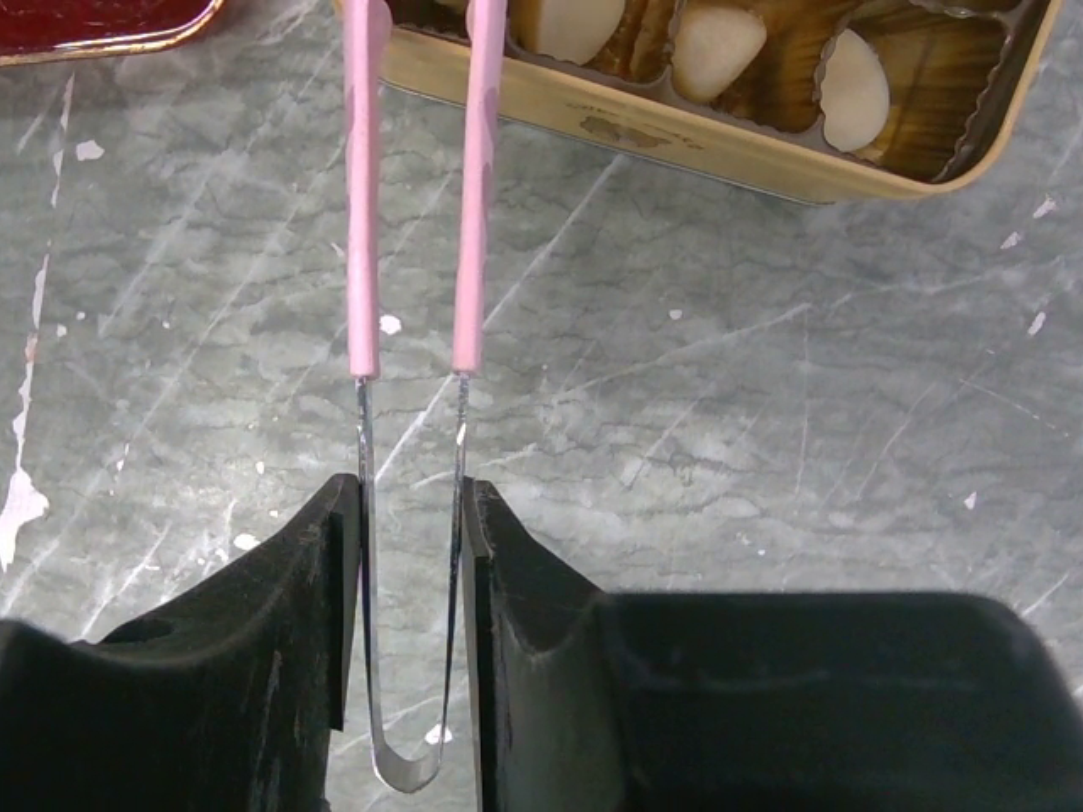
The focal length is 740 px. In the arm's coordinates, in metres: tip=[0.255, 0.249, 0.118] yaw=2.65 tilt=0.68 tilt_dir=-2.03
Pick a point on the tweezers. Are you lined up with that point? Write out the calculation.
Tweezers: at (362, 102)
Going straight down, the gripper lands at: (434, 398)
Gap right in the image ≈ -0.010 m
Gap up in the image ≈ 0.075 m
Image right, in the arm's axes = (cos(yaw), sin(yaw)) = (cos(2.65), sin(2.65)) = (-0.882, 0.472)
Image up, in the arm's axes = (-sin(yaw), cos(yaw)) = (-0.472, -0.882)
Move = gap right × image right + gap up × image up = -0.010 × (-0.882, 0.472) + 0.075 × (-0.472, -0.882) = (-0.027, -0.071) m
Goal = tip + move = (0.255, 0.249) + (-0.027, -0.071) = (0.228, 0.178) m
Length of the move = √((-0.027)² + (-0.071)²) = 0.076 m
Lined up (within 0.02 m)? 0.076 ≥ 0.02, so no
